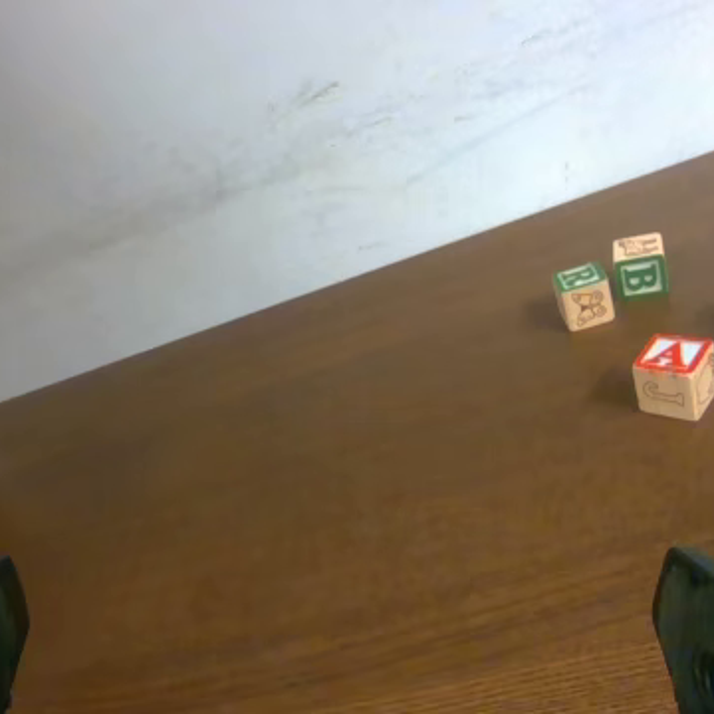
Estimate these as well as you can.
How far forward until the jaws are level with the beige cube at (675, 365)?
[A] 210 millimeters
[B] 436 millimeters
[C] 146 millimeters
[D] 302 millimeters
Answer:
A
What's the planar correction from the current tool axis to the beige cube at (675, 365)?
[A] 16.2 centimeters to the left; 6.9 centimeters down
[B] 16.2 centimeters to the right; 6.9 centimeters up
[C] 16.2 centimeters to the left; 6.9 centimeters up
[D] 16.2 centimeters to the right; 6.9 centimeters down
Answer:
D
